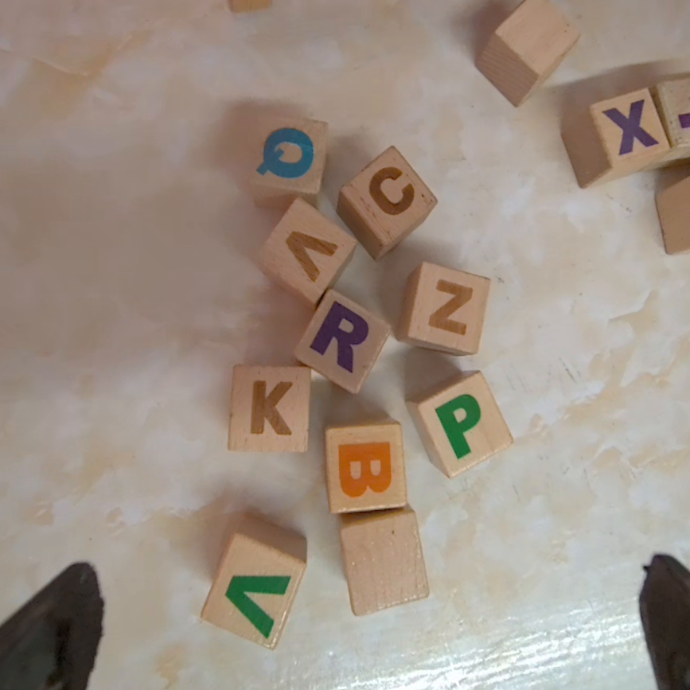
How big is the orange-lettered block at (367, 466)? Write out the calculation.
True size ≈ 3.0 cm
Edge pixels: (325, 471), (403, 463)
Apparent size = √((403 - 325)² + (471 - 463)²) = 78 px
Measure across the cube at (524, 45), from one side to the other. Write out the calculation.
True size ≈ 3.0 cm
Edge pixels: (501, 23), (552, 72)
Apparent size = √((552 - 501)² + (72 - 23)²) = 71 px
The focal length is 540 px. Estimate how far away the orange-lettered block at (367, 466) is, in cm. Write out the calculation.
Depth = focal length × true size / apparent size = 540 × 3.0 / 78 = 20.8 cm
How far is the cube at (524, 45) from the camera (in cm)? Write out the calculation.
Depth = focal length × true size / apparent size = 540 × 3.0 / 71 = 22.8 cm
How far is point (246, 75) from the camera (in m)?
0.253
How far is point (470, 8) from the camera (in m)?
0.269
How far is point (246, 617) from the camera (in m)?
0.190
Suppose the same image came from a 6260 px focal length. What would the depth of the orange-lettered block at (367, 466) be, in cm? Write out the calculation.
Depth = focal length × true size / apparent size = 6260 × 3.0 / 78 = 240.8 cm
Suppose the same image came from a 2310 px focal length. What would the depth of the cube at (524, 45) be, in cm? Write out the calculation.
Depth = focal length × true size / apparent size = 2310 × 3.0 / 71 = 97.6 cm
